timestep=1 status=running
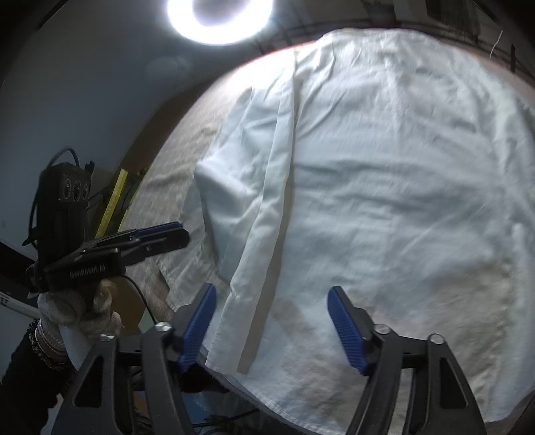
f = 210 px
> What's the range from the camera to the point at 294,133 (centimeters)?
19.1
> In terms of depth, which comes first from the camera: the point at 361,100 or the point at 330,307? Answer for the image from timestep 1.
point at 330,307
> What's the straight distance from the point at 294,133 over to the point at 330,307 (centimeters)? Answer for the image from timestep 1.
16.7
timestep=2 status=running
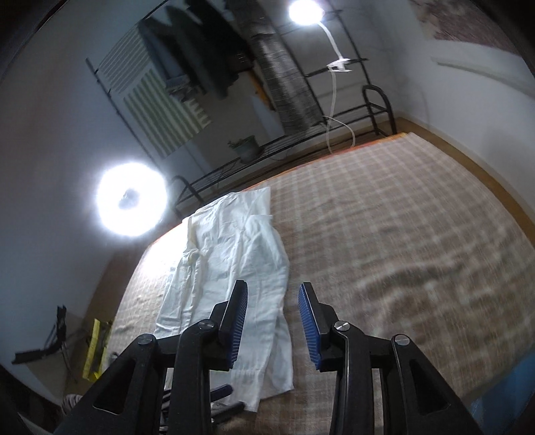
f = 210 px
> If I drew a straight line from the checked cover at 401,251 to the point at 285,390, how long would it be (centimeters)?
25.7
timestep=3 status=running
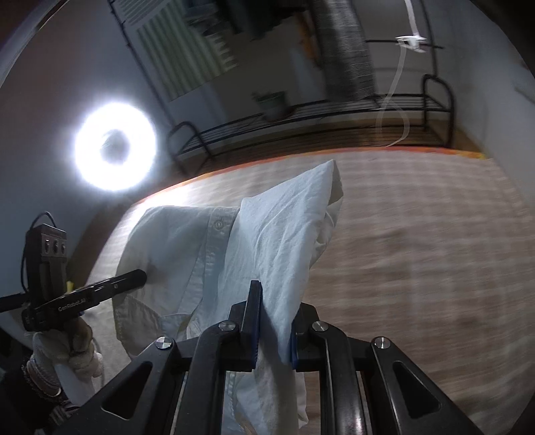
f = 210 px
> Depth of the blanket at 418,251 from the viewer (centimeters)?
22.4
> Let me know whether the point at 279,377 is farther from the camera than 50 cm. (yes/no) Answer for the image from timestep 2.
no
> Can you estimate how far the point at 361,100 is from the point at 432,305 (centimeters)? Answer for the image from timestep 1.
20.2
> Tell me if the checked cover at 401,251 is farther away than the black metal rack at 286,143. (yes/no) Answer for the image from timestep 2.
no
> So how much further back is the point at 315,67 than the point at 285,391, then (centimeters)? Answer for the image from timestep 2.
85.7
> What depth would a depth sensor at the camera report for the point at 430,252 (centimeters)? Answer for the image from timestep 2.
23.4
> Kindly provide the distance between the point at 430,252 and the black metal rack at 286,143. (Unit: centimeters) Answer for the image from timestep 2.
104.6
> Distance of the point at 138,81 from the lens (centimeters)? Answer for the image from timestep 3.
74.1
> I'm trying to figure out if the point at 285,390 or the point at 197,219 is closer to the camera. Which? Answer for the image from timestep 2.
point at 285,390
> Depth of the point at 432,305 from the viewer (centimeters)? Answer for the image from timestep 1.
8.2
